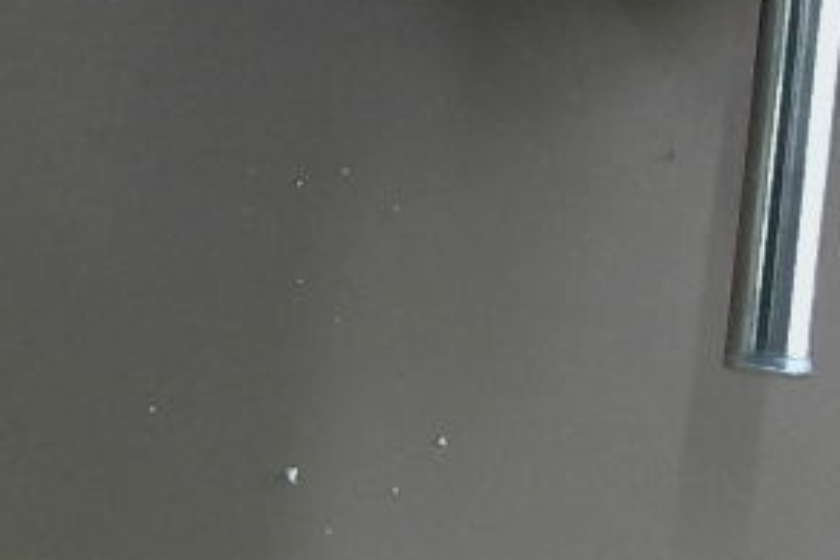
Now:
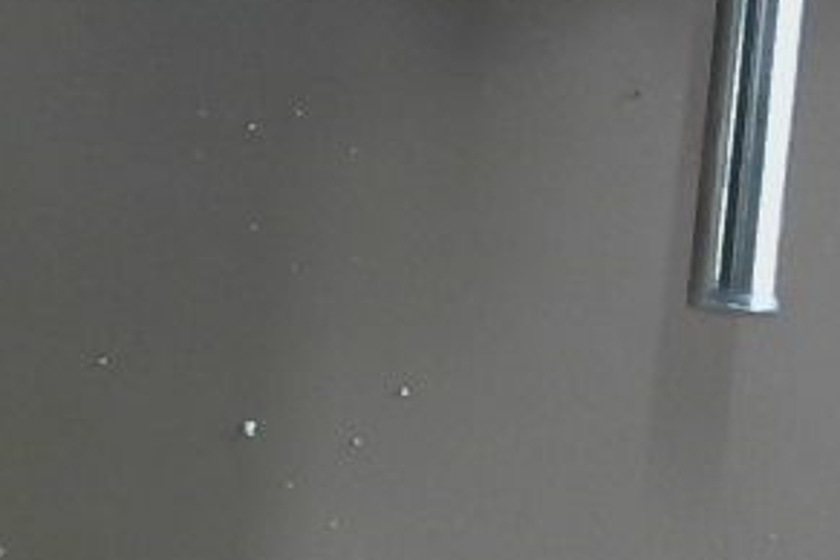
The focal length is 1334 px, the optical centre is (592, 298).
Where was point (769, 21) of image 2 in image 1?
[804, 94]
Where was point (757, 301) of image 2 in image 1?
[792, 364]
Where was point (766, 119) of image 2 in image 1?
[801, 190]
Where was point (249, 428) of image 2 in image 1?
[292, 475]
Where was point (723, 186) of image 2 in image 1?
[759, 253]
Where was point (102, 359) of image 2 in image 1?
[150, 407]
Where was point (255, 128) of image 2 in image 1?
[302, 185]
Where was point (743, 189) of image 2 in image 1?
[778, 256]
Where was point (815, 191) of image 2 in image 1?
out of view
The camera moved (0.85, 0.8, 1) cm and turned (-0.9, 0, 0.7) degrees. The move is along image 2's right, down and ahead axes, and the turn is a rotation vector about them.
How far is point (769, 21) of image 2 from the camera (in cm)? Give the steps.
In image 1: (804, 94)
Lens distortion: small
Corrected for the turn = (804, 94) rotated by (0.9, 0, -0.7) degrees = (802, 70)
Shift in y = 70 - 21 = 49 px
Pixels from centre = 70 - 298 = -228 px
Depth = (focal length * move down - pixels from centre * move ahead) / shift = (1334 * 0.8 - (-228) * 1) / 49 = (1067.2 - (-228)) / 49 = 1295.2 / 49 = 26.4 cm
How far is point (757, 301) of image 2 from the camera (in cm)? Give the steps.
In image 1: (792, 364)
Lens distortion: small
Corrected for the turn = (792, 364) rotated by (0.9, 0, -0.7) degrees = (793, 341)
Shift in y = 341 - 301 = 40 px
Pixels from centre = 341 - 298 = 43 px
Depth = (focal length * move down - pixels from centre * move ahead) / shift = (1334 * 0.8 - 43 * 1) / 40 = (1067.2 - 43) / 40 = 1024.2 / 40 = 25.6 cm
